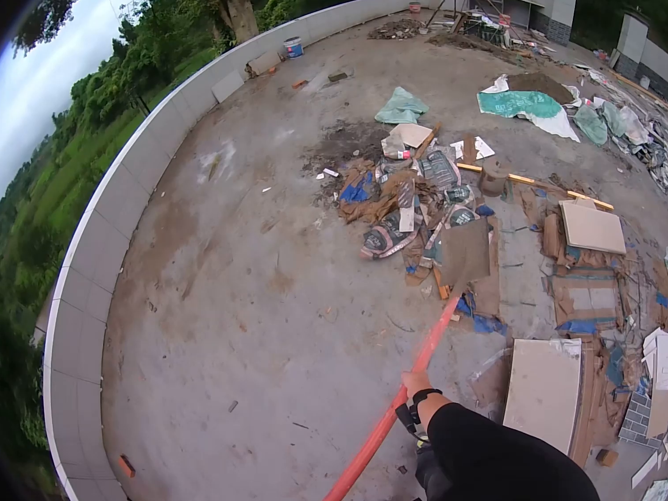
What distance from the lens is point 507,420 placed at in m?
0.89

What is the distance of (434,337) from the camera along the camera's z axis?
745mm

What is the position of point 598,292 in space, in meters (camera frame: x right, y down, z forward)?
(1.680, 0.271, 1.102)

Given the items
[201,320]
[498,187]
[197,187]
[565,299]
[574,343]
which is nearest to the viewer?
[574,343]

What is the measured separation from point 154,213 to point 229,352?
1956 millimetres

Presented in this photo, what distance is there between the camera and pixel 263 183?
218.0cm

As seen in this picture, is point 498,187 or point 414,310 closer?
point 414,310

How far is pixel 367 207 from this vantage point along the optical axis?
5.796 feet

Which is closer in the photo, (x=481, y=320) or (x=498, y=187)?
(x=481, y=320)

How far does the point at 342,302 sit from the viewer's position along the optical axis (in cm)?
151.2

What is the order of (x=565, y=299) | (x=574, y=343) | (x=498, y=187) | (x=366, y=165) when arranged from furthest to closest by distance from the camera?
(x=366, y=165) > (x=498, y=187) > (x=565, y=299) > (x=574, y=343)

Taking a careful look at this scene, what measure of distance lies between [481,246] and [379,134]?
1.54m

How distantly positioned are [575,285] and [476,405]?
3.161 feet

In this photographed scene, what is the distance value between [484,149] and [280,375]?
2.18 meters

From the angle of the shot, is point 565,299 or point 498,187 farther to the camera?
point 498,187

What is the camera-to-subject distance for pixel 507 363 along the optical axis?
107.8 centimetres

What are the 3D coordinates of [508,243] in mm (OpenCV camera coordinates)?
(1083, -47, 1449)

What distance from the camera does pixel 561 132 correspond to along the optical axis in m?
1.81

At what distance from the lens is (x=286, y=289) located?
163.5cm

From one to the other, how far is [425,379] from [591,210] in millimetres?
1880

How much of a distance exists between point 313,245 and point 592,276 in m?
1.90

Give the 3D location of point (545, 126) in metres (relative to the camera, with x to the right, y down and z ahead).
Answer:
(2.055, -1.269, 1.885)

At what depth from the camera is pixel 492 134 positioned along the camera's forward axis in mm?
1926
